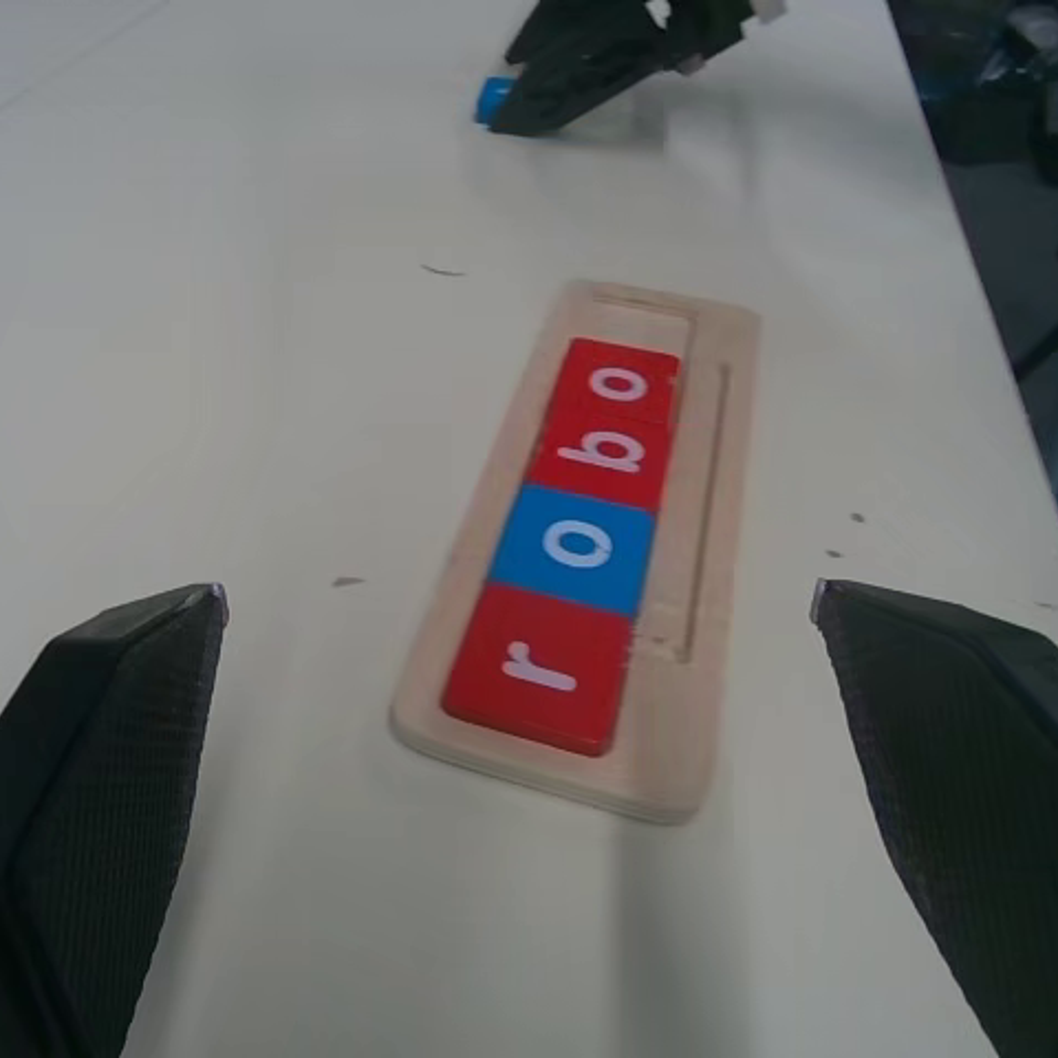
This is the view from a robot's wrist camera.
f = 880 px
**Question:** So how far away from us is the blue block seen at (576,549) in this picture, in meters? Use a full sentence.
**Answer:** The blue block seen at (576,549) lies at roughly 0.17 meters from the camera.

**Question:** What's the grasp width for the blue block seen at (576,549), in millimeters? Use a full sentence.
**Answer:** From the image, the width of the blue block seen at (576,549) is estimated at 29 millimeters.

